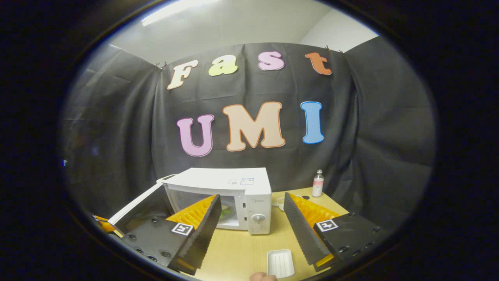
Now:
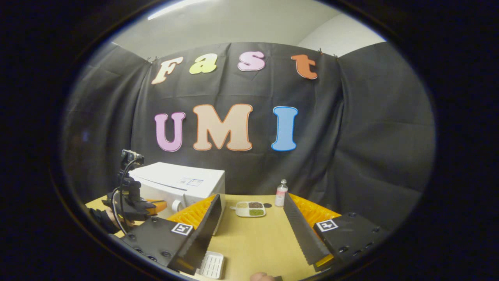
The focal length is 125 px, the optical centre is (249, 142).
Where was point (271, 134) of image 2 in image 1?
[301, 129]
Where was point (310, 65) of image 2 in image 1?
[323, 62]
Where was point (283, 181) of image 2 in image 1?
[319, 171]
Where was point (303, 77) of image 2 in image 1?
[319, 73]
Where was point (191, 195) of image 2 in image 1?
[252, 194]
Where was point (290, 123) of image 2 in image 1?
[316, 116]
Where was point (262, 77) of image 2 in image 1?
[285, 75]
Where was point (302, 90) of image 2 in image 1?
[322, 86]
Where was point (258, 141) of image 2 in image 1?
[290, 137]
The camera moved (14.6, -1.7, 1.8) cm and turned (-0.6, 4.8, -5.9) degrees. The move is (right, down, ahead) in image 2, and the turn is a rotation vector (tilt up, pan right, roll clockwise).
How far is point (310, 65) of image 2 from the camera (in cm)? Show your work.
Same point in image 1: (323, 62)
Lens distortion: too large to triangulate
Depth ≈ 71.0 cm
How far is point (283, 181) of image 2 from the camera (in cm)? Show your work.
Same point in image 1: (319, 171)
Lens distortion: too large to triangulate
Depth ≈ 64.6 cm
